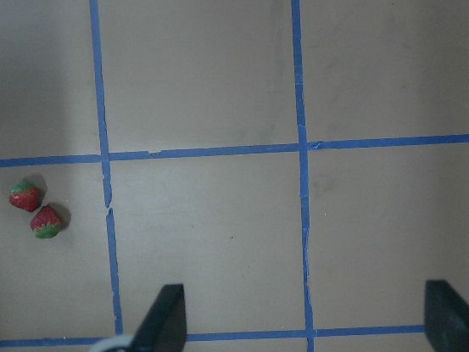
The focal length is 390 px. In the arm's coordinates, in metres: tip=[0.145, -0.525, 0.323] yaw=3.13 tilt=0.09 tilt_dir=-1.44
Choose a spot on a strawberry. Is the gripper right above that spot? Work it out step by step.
Strawberry: at (25, 195)
Spot straight below the gripper: (288, 191)
Gap right in the image ≈ -0.311 m
Gap up in the image ≈ 0.003 m
Image right, in the arm's axes = (cos(yaw), sin(yaw)) = (cos(3.13), sin(3.13)) = (-1.000, 0.012)
Image up, in the arm's axes = (-sin(yaw), cos(yaw)) = (-0.012, -1.000)
Move = gap right × image right + gap up × image up = -0.311 × (-1.000, 0.012) + 0.003 × (-0.012, -1.000) = (0.311, -0.007) m
New position = tip + move = (0.145, -0.525) + (0.311, -0.007) = (0.456, -0.532) m
Distance to move = √(0.311² + (-0.007)²) = 0.311 m
Lined up (within 0.02 m)? 0.311 ≥ 0.02, so no
